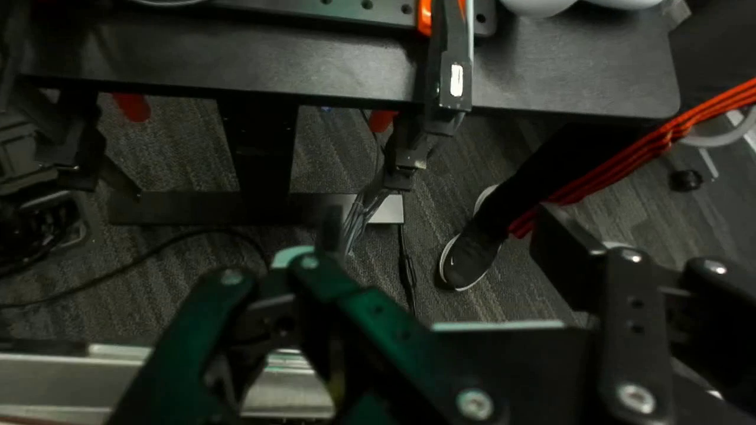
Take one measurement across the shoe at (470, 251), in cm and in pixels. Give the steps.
Real span ≈ 18.4 cm
Endpoints: (446, 286), (485, 232)
Span in pixels = √((485 - 446)² + (286 - 232)²) = 67 px
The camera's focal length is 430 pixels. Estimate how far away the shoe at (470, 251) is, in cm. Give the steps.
Depth = focal length × real span / span in pixels = 430 × 18.4 / 67 = 118.1 cm
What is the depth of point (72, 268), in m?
1.102
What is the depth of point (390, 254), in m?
1.221
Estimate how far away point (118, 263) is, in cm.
112.3
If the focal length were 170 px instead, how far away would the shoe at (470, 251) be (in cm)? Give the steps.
Depth = focal length × real span / span in pixels = 170 × 18.4 / 67 = 46.7 cm
